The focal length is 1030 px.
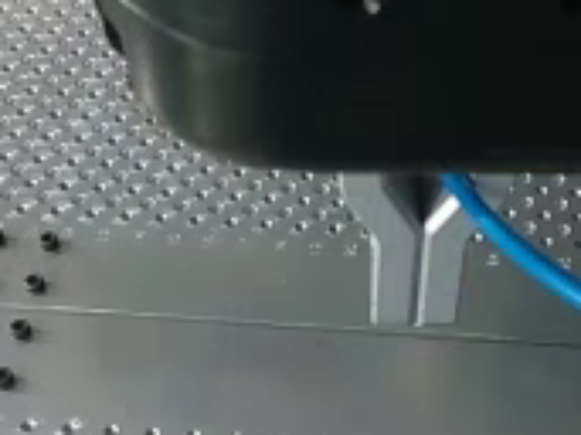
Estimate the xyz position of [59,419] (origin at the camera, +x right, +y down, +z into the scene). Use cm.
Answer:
(-11.2, 9.9, 50.7)

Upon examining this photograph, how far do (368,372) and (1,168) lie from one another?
0.843ft

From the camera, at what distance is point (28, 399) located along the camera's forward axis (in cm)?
51.5

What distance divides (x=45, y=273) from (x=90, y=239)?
0.104 ft

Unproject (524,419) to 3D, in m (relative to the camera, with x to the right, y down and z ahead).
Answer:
(0.116, 0.100, 0.502)

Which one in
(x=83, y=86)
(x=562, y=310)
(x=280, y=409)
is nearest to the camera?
(x=280, y=409)

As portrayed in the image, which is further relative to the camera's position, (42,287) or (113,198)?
(113,198)

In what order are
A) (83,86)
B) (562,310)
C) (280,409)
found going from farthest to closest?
1. (83,86)
2. (562,310)
3. (280,409)

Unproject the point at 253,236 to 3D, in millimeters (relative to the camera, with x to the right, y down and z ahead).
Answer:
(-21, 11, 584)

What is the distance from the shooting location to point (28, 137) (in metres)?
0.64

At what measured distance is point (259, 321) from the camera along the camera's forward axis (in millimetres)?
545

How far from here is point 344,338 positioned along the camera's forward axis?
53.6 cm

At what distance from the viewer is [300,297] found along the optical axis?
1.821 feet

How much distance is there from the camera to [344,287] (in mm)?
559

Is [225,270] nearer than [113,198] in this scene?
Yes

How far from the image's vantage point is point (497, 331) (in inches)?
21.18

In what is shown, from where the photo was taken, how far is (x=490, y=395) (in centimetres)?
51.1

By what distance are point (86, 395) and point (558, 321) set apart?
0.25 meters

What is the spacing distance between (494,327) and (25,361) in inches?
9.55

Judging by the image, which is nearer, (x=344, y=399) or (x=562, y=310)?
(x=344, y=399)

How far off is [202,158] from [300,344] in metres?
0.15

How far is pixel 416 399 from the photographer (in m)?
0.51

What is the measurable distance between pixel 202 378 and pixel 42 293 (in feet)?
0.34
